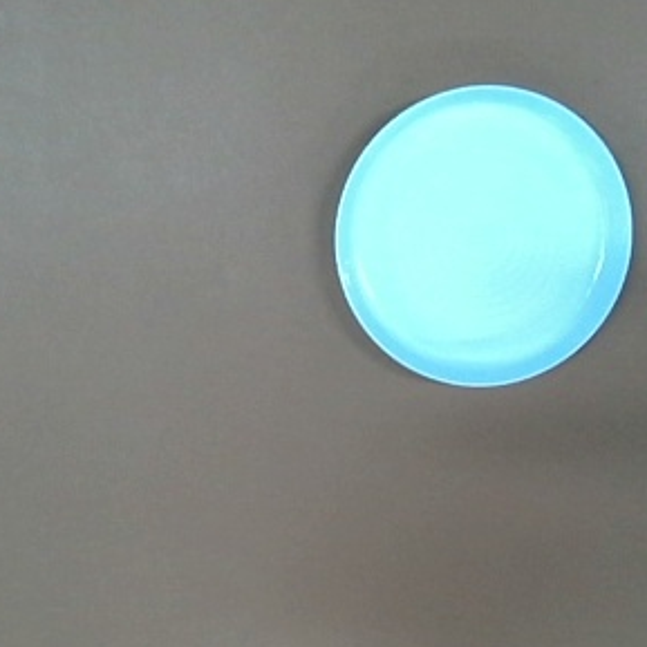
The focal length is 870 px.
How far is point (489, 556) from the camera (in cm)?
61.6
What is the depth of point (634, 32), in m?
0.532
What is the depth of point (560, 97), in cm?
54.1
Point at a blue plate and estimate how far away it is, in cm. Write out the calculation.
Position in the image: (484, 209)
Edges: (483, 86), (483, 386)
Span in the image = 386 - 86 = 300 px
True span: about 18.6 cm
Depth = focal length * true span / span in the image = 870 * 18.6 / 300 = 53.9 cm
